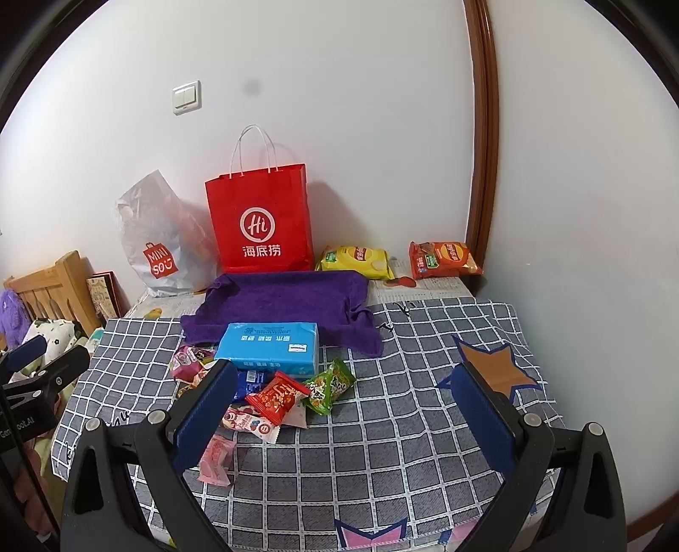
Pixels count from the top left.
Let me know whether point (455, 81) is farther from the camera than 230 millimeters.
yes
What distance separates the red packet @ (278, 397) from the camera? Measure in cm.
30.0
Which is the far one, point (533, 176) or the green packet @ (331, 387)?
point (533, 176)
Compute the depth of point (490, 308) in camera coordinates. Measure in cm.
52.4
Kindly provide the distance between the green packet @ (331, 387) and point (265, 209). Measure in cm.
39.9
